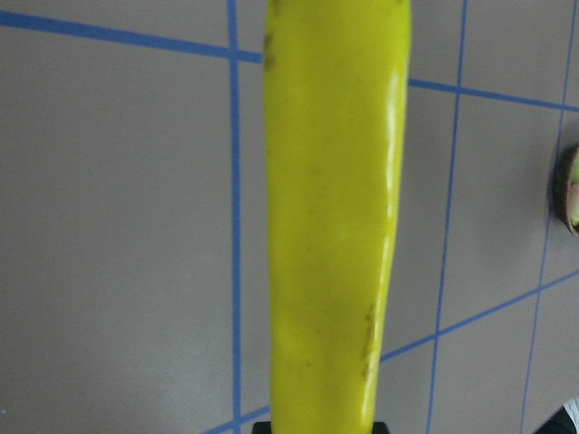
Who's closer to the camera, the point at (169, 377) or the point at (349, 316)?
point at (349, 316)
Could you check which is nearer to the camera, the point at (183, 108) or the point at (429, 182)?
point at (183, 108)
Please verify whether the lens is less than 100 cm from the point at (445, 197). Answer yes or no.
Yes.
Where along the depth axis is the point at (491, 259), counting from the camera? [centimeters] Roughly is fine. Just the number.
69
The point at (194, 319): more than 20 cm from the lens or not? Answer yes or no.
Yes.
Could you work out the distance between the point at (349, 316) and the point at (429, 182)? [centimeters] Roughly is fine. Just the number.
51
